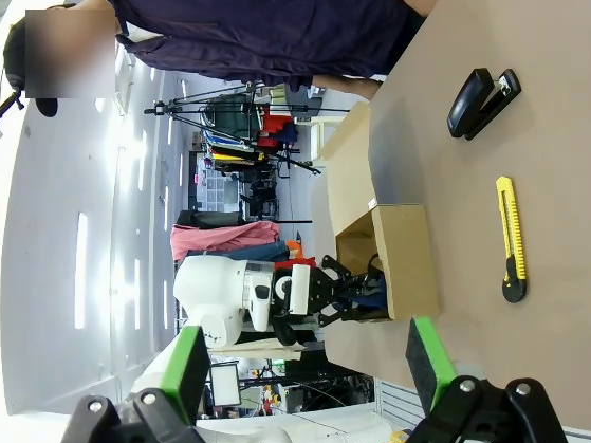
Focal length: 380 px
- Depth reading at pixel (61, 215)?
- roughly 2950mm
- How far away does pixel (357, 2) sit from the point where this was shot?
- roughly 656mm
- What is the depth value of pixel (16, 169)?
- roughly 2155mm
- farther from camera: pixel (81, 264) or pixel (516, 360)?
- pixel (81, 264)
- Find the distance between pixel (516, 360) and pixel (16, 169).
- roughly 2871mm
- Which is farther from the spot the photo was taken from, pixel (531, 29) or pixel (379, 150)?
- pixel (379, 150)
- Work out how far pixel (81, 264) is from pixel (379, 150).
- roughly 3441mm
